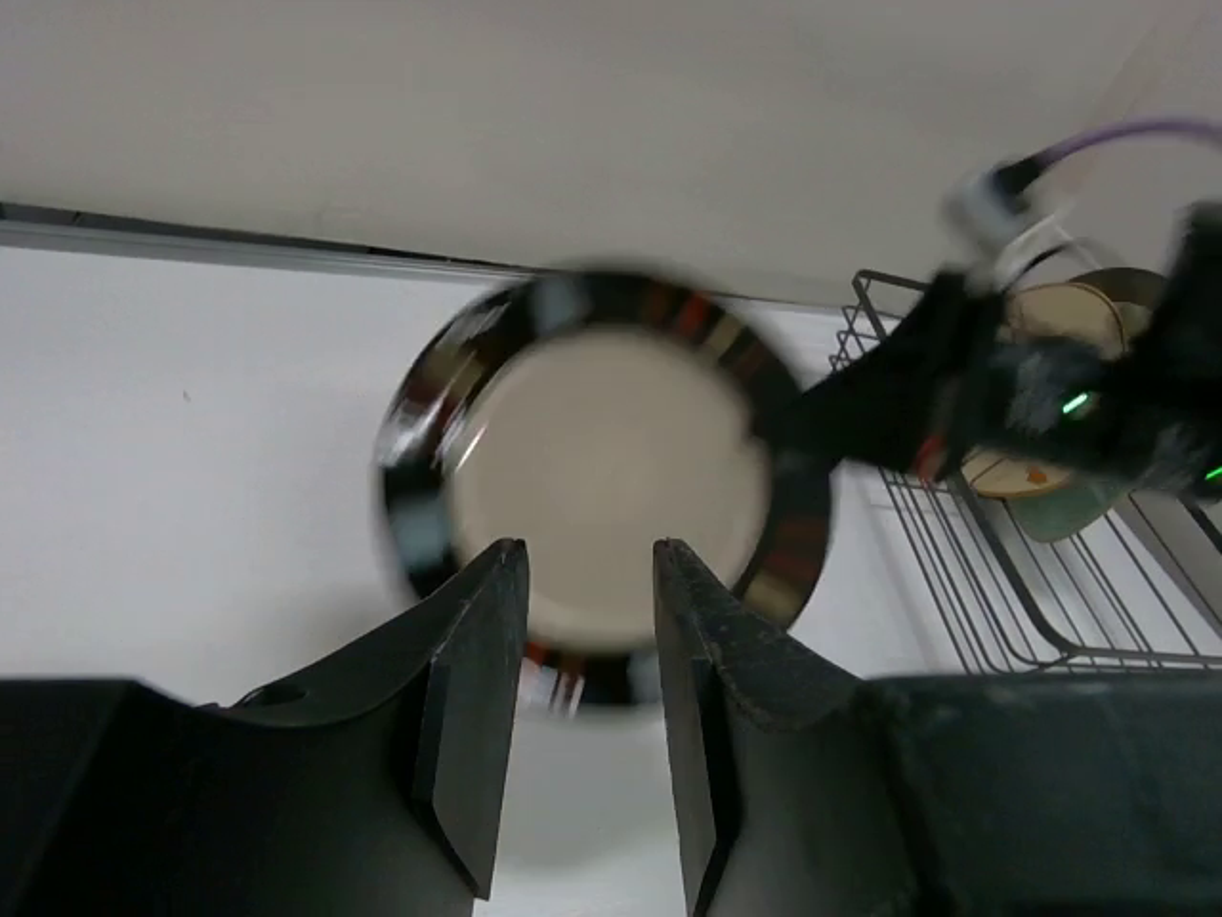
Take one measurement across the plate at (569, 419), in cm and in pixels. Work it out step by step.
Physical size ≈ 21.4 cm
Opposite edges: (413, 587), (793, 373)
Size in the image = √((793 - 413)² + (587 - 373)²) = 436 px
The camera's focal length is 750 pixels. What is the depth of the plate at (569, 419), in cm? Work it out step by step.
Distance = focal length × physical size / size in the image = 750 × 21.4 / 436 = 36.8 cm
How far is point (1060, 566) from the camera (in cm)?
69.7
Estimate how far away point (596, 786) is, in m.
0.423
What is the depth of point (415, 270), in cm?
67.8
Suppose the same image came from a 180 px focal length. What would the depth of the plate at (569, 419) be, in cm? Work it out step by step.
Distance = focal length × physical size / size in the image = 180 × 21.4 / 436 = 8.8 cm
